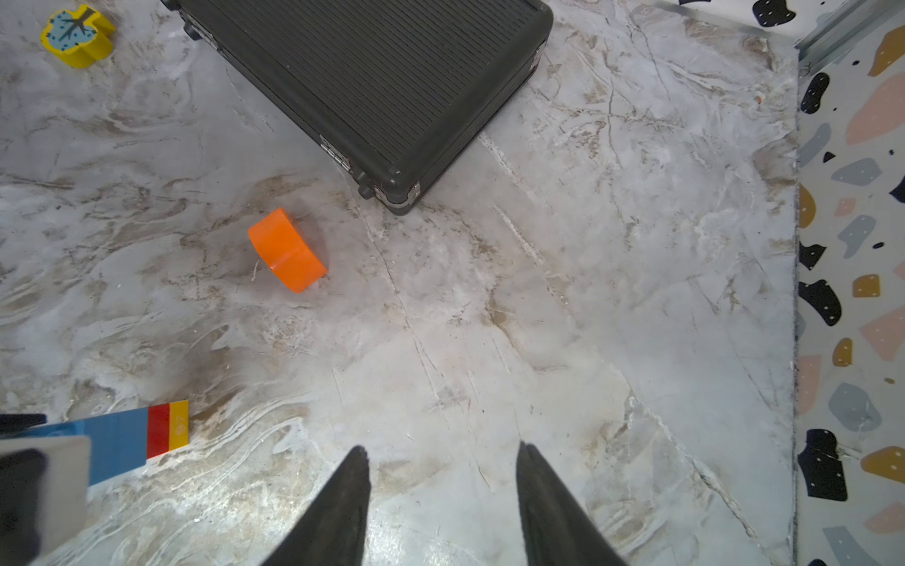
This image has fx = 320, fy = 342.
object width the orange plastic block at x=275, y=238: 1.3 inches
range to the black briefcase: 9.8 inches
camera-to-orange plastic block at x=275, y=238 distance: 9.7 inches
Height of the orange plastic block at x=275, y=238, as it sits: 1.5 inches
